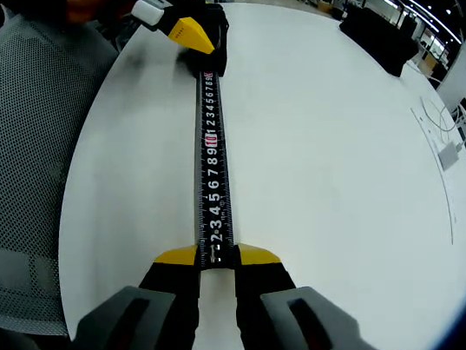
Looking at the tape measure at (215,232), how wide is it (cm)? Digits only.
2.4

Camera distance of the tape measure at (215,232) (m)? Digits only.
0.117

